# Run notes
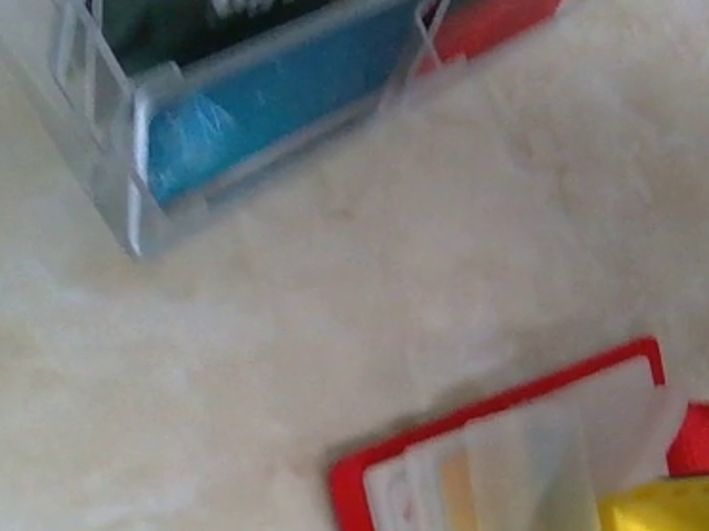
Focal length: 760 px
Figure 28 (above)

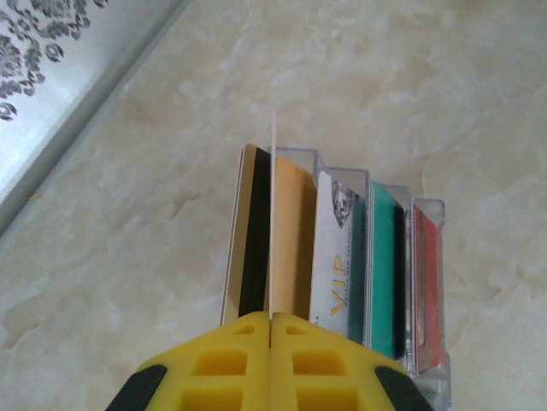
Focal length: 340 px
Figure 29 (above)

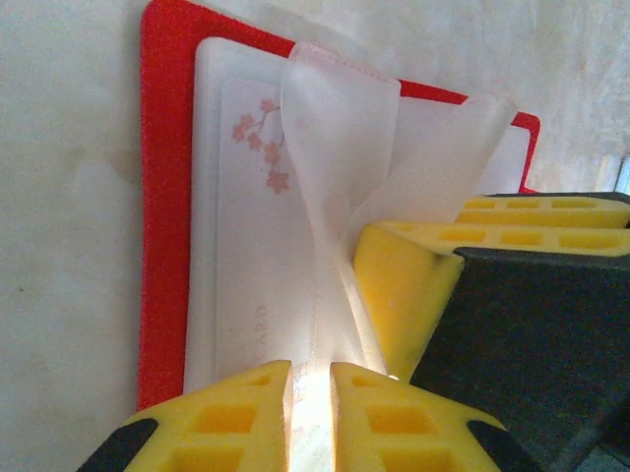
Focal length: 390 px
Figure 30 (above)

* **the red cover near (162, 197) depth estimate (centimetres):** 8
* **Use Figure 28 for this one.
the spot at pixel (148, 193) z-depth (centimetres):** 17
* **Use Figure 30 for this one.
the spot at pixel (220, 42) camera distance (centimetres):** 8
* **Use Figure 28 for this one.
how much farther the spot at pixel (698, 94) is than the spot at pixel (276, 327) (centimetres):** 13
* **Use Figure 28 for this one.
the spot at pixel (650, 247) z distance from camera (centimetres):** 31
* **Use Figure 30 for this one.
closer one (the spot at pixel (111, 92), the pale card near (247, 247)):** spot at pixel (111, 92)
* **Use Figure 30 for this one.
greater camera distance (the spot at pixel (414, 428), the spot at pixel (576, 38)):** spot at pixel (576, 38)
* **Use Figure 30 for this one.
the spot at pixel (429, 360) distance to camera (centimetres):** 8
